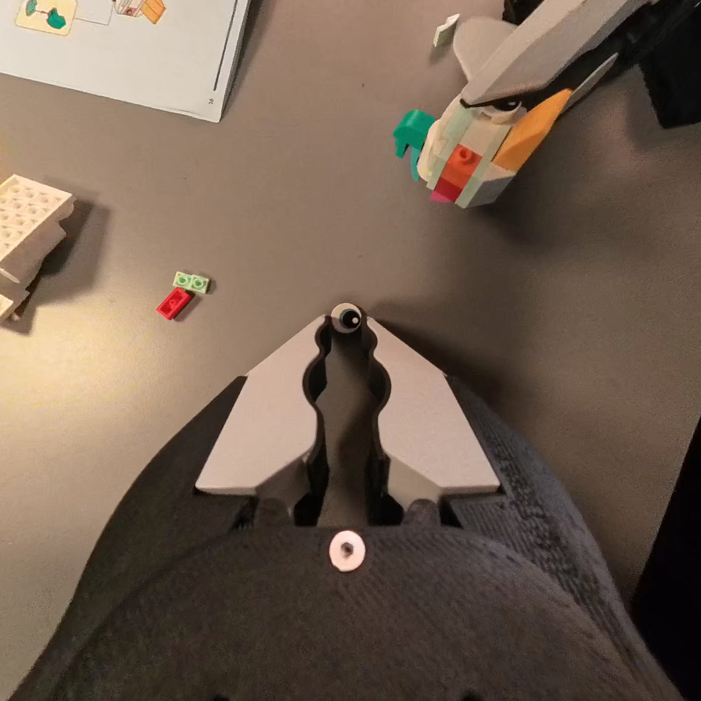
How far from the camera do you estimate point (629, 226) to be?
0.540ft

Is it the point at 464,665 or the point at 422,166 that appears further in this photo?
the point at 422,166

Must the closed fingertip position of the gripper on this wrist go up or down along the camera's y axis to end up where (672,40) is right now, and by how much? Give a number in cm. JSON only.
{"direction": "up", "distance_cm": 15.1}

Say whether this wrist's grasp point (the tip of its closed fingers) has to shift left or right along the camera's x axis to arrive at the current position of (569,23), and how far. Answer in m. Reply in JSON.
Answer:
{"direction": "right", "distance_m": 0.064}

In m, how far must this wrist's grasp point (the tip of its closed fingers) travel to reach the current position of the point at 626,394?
0.148

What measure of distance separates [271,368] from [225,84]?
0.580 ft

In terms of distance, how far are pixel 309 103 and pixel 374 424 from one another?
0.622 ft

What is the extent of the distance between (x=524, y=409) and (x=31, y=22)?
0.352 metres

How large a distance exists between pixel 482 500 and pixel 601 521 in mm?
137

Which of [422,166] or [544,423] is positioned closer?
[422,166]

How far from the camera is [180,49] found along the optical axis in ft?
0.552

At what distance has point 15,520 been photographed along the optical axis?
13.9 centimetres

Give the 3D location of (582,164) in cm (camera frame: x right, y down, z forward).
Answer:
(13.3, -10.7, 16.9)

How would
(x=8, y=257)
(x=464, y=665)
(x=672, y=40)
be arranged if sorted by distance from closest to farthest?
(x=464, y=665)
(x=8, y=257)
(x=672, y=40)

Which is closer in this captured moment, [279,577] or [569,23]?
[279,577]

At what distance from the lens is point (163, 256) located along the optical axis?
0.157 metres

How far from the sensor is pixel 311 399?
90mm

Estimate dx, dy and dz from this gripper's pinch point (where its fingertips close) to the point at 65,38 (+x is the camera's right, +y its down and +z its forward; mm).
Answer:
(-164, -165, 17)

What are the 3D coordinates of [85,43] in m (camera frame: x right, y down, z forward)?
(-0.153, -0.177, 0.169)

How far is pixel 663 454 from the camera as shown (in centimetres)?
14.9

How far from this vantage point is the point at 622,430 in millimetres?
150

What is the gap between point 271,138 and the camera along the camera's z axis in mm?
167

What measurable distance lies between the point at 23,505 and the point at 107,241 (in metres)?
0.136

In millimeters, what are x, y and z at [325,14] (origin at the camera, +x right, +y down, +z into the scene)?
(-15, -203, 178)

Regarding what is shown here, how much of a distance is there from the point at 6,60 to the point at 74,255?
0.415ft

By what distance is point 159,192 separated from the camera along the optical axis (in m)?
0.162

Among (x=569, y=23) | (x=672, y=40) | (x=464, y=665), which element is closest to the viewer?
(x=464, y=665)
